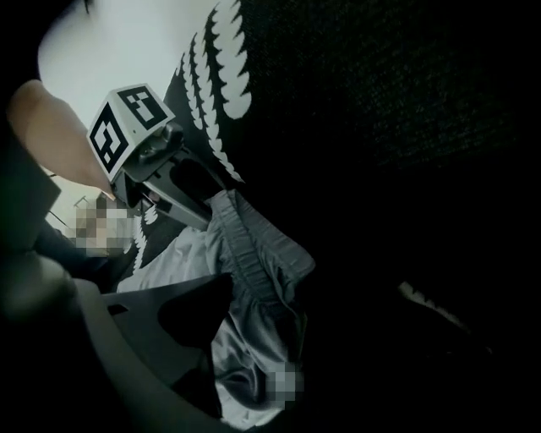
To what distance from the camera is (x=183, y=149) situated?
15.3 cm

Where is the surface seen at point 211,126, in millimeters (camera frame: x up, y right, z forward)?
(118, -78, 141)

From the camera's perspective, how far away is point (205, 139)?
0.18 meters

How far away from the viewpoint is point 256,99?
77mm

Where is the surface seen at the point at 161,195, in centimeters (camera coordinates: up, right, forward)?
(2.0, -11.4, 10.9)

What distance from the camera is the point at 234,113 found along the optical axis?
3.96 inches

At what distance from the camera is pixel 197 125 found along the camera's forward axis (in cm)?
17.2

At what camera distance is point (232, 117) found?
10.7 centimetres

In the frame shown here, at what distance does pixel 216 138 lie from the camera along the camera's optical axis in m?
0.15

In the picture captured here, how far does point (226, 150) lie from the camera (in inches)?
5.88

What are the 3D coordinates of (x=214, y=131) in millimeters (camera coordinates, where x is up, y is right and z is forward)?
(110, -74, 144)

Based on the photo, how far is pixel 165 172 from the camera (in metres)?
0.12
